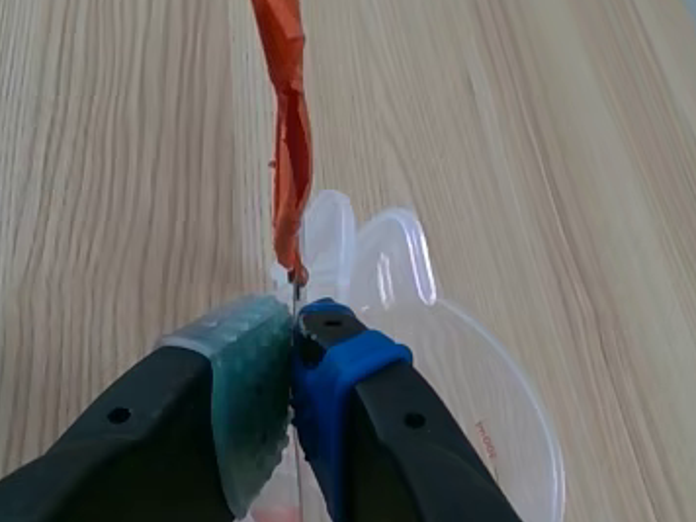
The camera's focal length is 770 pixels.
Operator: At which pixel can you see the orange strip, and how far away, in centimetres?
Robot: [286, 61], 11.3 cm
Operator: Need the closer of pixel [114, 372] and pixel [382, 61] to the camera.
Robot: pixel [114, 372]
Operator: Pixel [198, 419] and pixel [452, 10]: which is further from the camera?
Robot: pixel [452, 10]
